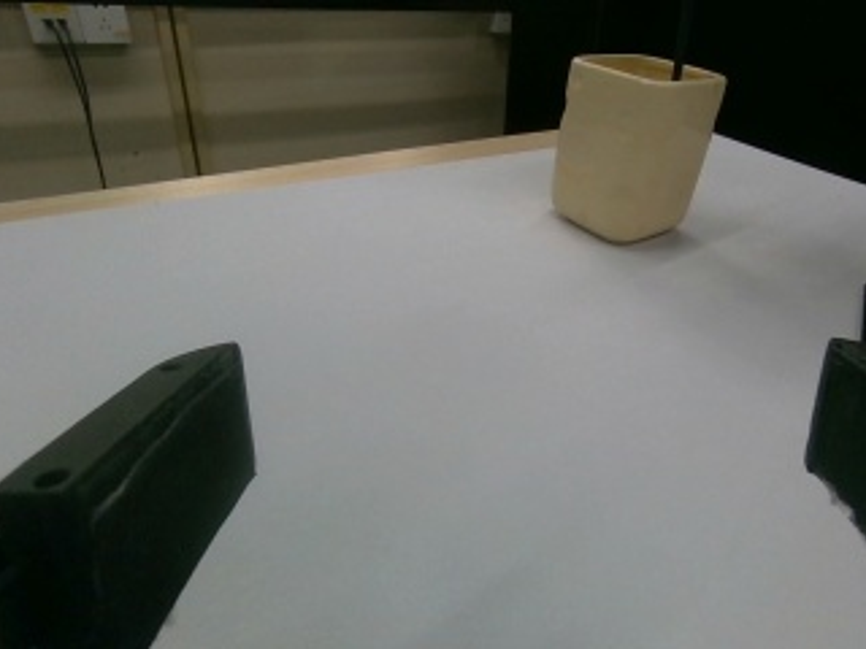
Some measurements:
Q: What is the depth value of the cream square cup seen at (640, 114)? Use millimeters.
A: Depth: 358mm.
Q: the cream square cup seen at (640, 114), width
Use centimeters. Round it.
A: 10cm, roughly.
